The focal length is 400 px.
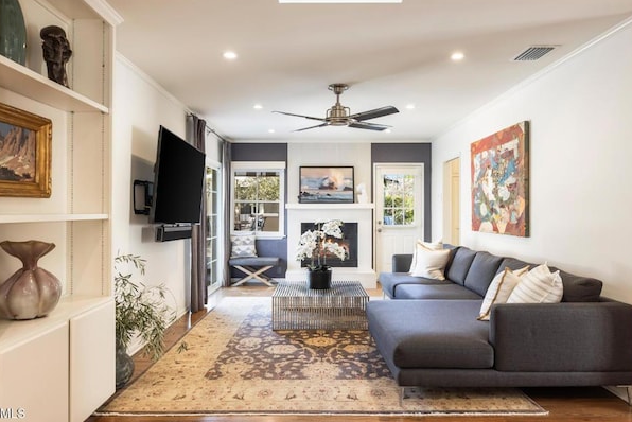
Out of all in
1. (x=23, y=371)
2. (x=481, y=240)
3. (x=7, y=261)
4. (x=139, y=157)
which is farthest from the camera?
(x=481, y=240)

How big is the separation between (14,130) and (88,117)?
458mm

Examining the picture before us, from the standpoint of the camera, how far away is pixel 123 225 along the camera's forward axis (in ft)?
11.0

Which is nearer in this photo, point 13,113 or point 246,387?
point 13,113

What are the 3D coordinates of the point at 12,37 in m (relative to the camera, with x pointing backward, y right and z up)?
(-1.84, -1.39, 0.79)

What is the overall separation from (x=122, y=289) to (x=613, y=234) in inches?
142

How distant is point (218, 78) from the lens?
371 cm

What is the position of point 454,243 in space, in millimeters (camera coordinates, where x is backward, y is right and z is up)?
(-6366, 2197, -512)

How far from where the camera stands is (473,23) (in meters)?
2.59

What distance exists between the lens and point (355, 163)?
22.8ft

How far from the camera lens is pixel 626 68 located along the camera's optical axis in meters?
2.57

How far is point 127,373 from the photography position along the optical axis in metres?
2.82

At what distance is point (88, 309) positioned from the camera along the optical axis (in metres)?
2.21

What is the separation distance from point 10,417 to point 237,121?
4374mm

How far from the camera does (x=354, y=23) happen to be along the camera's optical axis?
2583 millimetres

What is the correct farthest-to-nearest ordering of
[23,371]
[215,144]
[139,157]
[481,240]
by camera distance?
[215,144] > [481,240] > [139,157] > [23,371]

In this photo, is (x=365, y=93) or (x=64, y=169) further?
(x=365, y=93)

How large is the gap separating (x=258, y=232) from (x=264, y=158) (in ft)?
4.23

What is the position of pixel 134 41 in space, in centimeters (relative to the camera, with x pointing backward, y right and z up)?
(-289, -131, 122)

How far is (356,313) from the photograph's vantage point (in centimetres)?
409

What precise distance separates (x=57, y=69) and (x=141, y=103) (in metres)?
1.53

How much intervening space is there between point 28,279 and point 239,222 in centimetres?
503

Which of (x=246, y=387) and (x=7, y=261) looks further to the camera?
(x=246, y=387)
